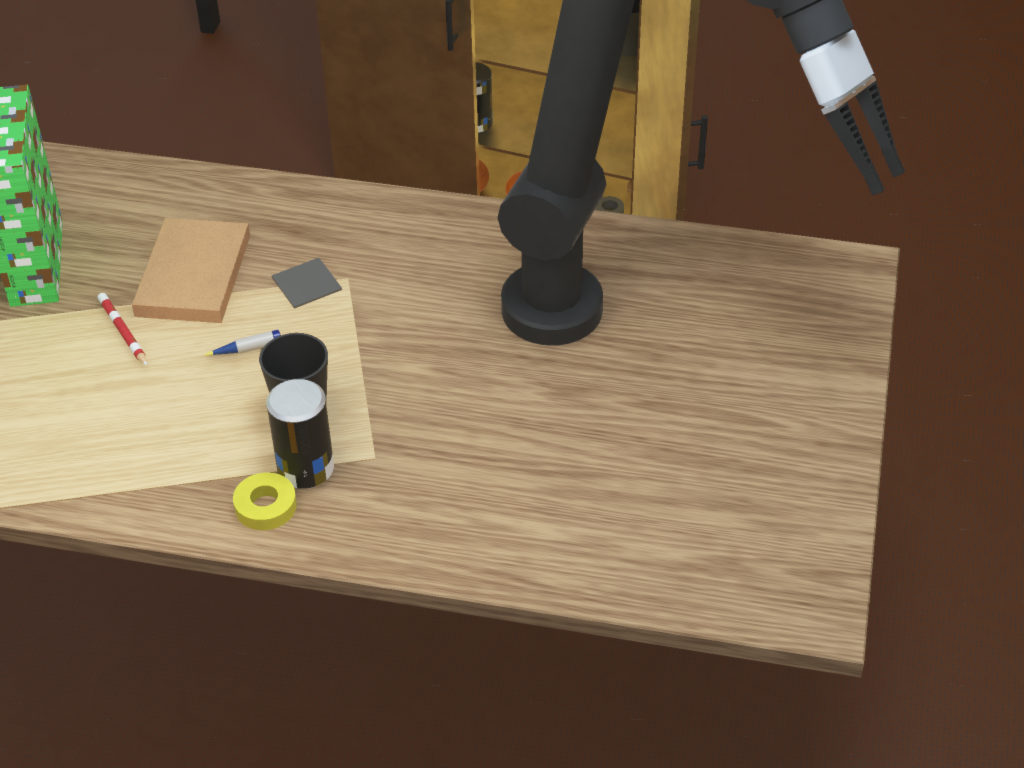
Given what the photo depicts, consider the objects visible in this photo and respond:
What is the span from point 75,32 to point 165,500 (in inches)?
86.93

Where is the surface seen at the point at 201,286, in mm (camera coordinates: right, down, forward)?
(-395, -124, 2284)

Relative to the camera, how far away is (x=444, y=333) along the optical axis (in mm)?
2255

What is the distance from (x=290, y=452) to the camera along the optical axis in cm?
202.7

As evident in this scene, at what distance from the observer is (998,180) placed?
359.7 cm

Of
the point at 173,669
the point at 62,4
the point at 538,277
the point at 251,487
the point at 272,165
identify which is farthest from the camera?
the point at 62,4

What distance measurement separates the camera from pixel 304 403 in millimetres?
2003

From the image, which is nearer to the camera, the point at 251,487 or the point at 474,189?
the point at 251,487

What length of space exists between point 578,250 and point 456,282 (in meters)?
0.211

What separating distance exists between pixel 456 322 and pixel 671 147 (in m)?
0.807

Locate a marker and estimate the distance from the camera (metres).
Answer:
(122, 327), 2.250 metres

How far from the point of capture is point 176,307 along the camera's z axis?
225.8 cm

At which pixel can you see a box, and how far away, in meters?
(191, 270), 2.305 meters

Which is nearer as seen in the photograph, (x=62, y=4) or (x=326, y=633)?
(x=326, y=633)

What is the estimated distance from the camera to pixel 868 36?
3.945 metres

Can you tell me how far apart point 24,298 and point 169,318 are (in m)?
0.191

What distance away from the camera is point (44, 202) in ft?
7.475

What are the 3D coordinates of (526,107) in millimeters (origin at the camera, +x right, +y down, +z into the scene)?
(28, -531, 3451)

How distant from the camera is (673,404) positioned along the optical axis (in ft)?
7.101
